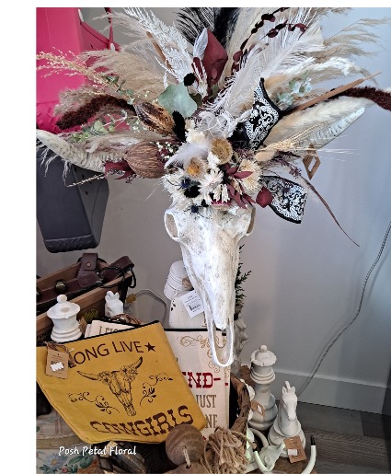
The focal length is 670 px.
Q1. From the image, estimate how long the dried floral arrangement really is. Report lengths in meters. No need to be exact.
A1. 0.9

